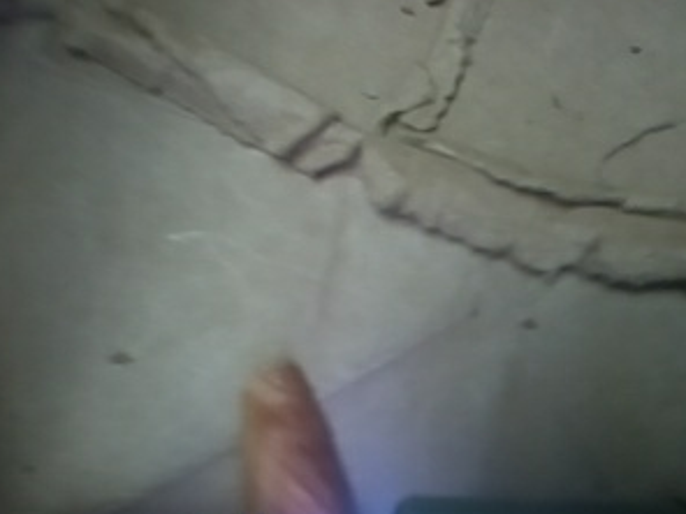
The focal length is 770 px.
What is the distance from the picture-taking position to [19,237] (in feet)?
0.270

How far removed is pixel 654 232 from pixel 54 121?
0.222 feet

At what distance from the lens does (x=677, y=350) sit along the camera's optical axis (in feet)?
0.265

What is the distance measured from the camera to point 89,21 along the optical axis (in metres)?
0.086

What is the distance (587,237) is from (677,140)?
0.017 meters

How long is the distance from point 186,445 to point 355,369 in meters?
0.020

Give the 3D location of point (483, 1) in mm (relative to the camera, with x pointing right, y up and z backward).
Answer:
(17, 30, -92)

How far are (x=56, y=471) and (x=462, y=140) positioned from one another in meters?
0.057

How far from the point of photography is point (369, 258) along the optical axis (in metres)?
0.084

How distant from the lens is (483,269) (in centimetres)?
8.3

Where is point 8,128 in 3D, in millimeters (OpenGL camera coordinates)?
(-38, 15, -84)

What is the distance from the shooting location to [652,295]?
0.082 metres

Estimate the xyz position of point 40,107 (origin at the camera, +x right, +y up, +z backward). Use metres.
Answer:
(-0.034, 0.017, -0.085)

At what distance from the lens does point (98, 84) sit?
3.41 inches

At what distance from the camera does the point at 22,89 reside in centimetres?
8.6

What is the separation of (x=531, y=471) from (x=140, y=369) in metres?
0.042

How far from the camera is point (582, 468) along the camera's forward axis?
3.09 inches
